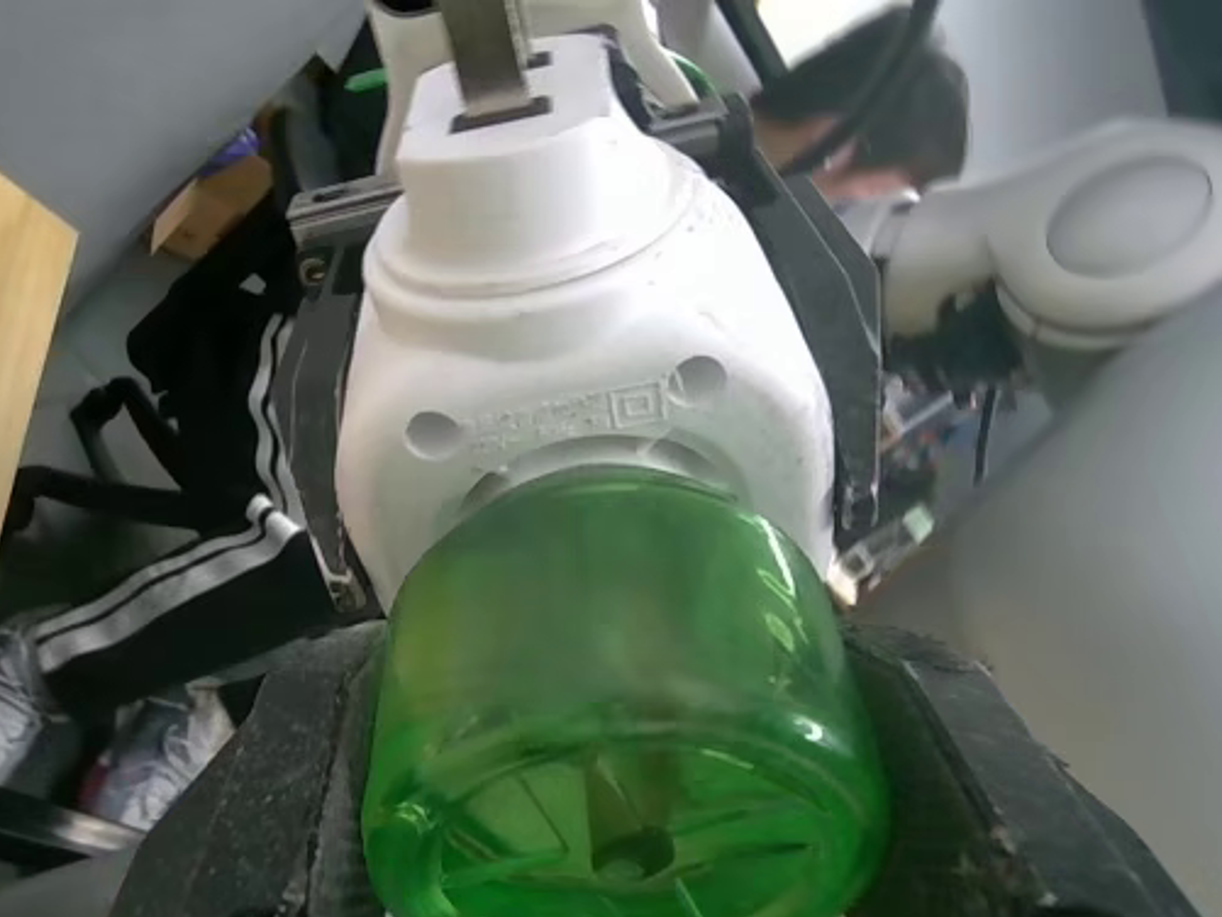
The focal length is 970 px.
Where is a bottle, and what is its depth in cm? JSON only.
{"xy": [630, 735], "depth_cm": 6.8}
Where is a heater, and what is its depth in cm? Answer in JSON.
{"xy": [581, 342], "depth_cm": 9.3}
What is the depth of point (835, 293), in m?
0.124
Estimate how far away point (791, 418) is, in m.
0.098
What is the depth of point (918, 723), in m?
0.071
